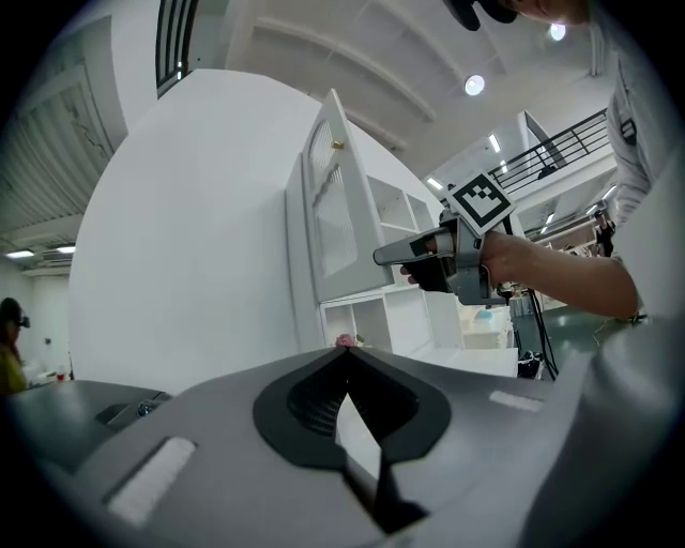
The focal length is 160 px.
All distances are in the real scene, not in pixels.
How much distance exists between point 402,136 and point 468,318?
5.21 meters

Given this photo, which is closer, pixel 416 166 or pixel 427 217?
pixel 427 217

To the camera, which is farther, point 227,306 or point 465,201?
point 227,306

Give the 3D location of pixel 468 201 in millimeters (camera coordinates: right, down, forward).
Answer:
(141, -82, 150)

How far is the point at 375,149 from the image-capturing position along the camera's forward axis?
143.5cm

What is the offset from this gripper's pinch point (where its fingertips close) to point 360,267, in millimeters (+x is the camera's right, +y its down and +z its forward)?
(19, -64, 173)

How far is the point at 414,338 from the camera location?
3.302 feet

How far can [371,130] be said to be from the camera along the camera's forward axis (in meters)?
3.70

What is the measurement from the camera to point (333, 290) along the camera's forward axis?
374mm

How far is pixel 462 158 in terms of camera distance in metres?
3.93

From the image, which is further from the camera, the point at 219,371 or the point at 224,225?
the point at 224,225

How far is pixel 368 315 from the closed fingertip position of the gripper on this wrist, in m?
0.60

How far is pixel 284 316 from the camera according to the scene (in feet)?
2.04

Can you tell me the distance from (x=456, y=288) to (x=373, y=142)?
1.93m

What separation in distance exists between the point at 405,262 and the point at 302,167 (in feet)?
1.90

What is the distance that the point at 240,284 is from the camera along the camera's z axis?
0.56 meters

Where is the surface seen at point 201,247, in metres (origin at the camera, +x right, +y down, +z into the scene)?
(-0.564, -0.100, 0.511)

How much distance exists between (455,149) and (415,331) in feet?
19.41

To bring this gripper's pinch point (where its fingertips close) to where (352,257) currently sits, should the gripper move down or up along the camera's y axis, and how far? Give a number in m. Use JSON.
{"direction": "up", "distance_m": 0.083}

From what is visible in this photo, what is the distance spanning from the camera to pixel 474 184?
14.6cm

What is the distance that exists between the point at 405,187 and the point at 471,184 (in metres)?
1.65

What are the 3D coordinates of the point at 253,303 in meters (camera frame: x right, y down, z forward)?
(-0.356, 0.118, 0.572)

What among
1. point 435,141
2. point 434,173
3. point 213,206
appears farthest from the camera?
point 434,173

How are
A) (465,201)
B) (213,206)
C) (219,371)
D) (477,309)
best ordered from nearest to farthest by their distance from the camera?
1. (465,201)
2. (219,371)
3. (213,206)
4. (477,309)

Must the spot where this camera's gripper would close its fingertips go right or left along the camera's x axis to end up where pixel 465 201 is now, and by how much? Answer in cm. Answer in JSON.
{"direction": "right", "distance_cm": 13.0}

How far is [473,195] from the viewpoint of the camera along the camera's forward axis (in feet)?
0.48

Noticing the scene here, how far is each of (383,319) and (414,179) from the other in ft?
6.25
